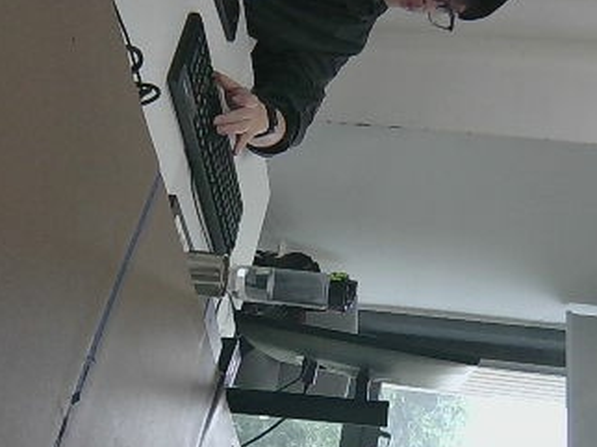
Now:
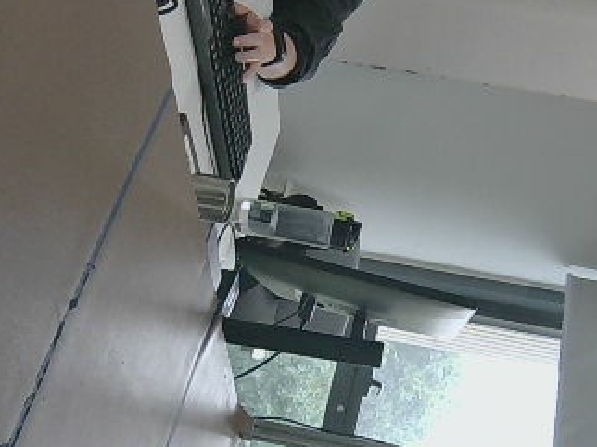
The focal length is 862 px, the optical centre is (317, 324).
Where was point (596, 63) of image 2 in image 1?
[575, 105]
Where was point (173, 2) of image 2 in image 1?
[155, 91]
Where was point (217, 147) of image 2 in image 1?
[209, 219]
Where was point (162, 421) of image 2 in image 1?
out of view
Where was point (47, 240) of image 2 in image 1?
[46, 339]
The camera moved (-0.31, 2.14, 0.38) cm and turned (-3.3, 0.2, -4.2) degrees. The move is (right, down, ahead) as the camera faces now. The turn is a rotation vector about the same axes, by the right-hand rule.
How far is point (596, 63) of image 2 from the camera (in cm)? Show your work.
Same point in image 1: (575, 105)
Lens distortion: small
With the camera's turn undone = (575, 105) rotated by (3.3, -0.2, 4.2) degrees = (593, 71)
Shift in y = 71 - 63 = 8 px, too small to triangulate
Depth by eye ≈ 248.1 cm
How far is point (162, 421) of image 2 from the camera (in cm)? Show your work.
Same point in image 1: out of view, so can't triangulate
Depth by eye ≈ 103.2 cm
